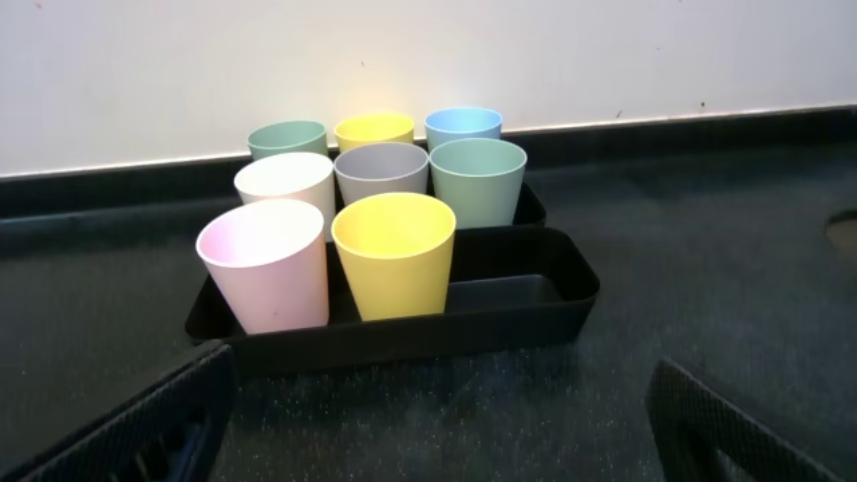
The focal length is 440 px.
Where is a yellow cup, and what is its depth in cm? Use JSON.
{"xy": [394, 228], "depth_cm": 29.6}
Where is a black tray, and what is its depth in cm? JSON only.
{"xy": [525, 283], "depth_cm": 33.7}
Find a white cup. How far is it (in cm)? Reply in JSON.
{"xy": [292, 174], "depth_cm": 35.7}
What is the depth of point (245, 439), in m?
0.245
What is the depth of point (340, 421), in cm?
25.2
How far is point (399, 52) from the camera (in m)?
0.438
